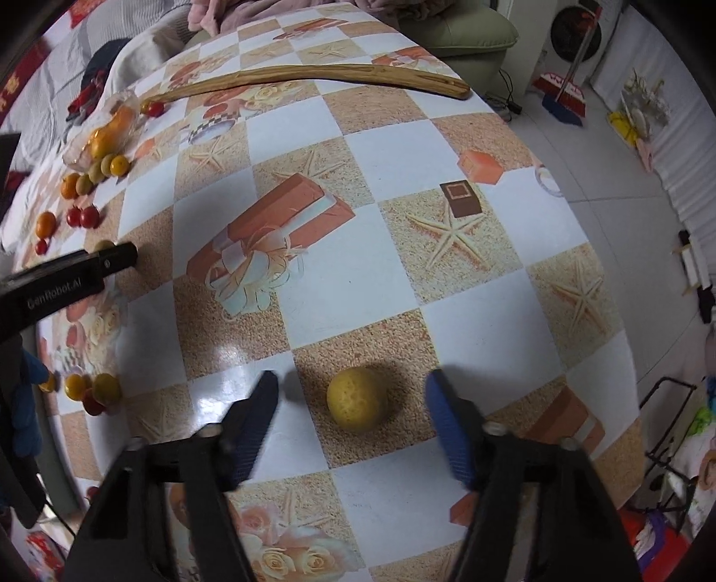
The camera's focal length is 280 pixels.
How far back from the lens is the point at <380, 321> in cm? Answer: 13.1cm.
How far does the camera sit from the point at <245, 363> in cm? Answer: 13.2cm.
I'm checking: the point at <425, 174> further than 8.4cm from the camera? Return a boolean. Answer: True
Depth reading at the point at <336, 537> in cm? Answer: 10.4cm.
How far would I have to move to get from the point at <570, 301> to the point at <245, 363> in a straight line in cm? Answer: 18.2cm.
